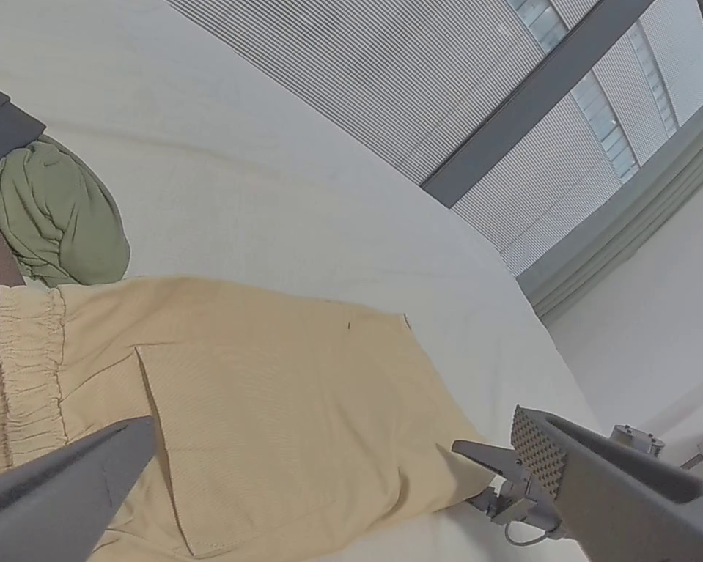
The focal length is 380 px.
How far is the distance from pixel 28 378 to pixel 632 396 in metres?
2.286

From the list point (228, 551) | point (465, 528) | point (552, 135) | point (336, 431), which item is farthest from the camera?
point (552, 135)

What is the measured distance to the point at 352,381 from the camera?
36.5cm

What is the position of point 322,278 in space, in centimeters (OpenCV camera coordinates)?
(-3.6, -0.3, 47.6)

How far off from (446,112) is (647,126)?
107.0cm

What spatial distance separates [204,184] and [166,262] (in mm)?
145

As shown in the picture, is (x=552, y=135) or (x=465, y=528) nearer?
(x=465, y=528)

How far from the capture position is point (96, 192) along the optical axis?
25.0 centimetres

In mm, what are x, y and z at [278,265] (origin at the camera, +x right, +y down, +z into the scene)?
(-82, -17, 427)

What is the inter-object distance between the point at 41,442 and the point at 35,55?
0.440m

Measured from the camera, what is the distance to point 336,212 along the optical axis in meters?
0.642

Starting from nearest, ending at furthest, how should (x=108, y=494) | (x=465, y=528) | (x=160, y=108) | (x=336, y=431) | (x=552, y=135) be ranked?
(x=108, y=494) → (x=336, y=431) → (x=465, y=528) → (x=160, y=108) → (x=552, y=135)

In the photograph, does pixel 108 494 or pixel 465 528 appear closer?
pixel 108 494

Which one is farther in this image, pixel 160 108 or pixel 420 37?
pixel 420 37

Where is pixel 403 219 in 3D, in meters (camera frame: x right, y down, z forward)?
(0.128, -0.148, 0.916)

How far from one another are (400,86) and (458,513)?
4.211 ft

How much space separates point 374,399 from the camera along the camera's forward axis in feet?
1.201

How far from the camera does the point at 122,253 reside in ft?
0.841

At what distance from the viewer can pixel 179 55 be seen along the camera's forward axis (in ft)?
2.000

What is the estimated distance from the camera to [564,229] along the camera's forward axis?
1.797 m

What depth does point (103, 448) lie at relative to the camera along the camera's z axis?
2.82 inches

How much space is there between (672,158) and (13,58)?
2252 millimetres

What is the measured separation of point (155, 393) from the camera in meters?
0.194
